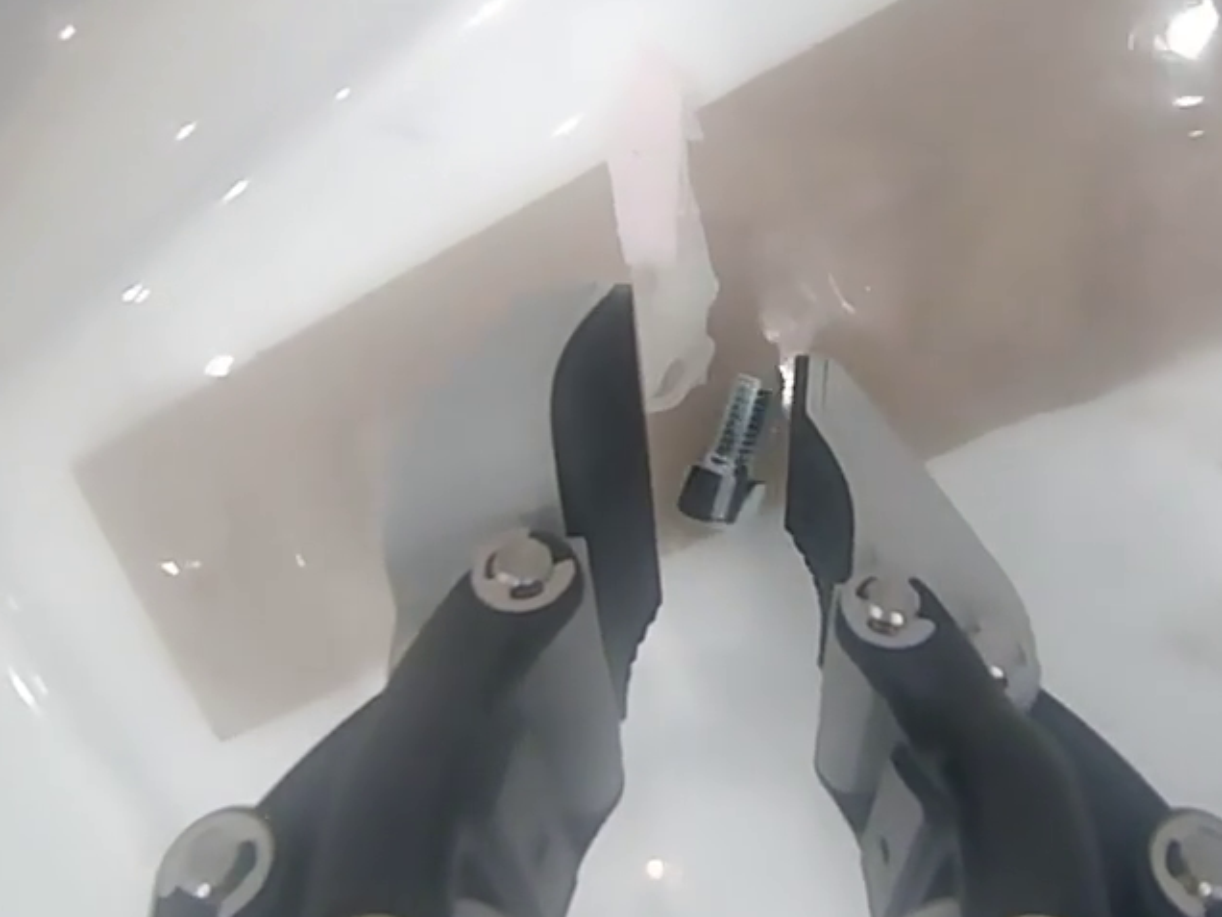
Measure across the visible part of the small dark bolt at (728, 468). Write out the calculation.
Physical span: about 2.3 cm
Endpoints: (702, 524), (769, 386)
Span in the image = sqrt((769 - 702)^2 + (524 - 386)^2) = 153 px
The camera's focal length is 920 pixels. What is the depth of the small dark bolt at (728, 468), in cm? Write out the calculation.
Distance = focal length * physical span / span in the image = 920 * 2.3 / 153 = 13.8 cm
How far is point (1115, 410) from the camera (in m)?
0.13
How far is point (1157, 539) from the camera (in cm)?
13.3
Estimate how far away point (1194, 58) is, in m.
0.12
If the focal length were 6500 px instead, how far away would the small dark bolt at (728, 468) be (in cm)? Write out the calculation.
Distance = focal length * physical span / span in the image = 6500 * 2.3 / 153 = 97.7 cm
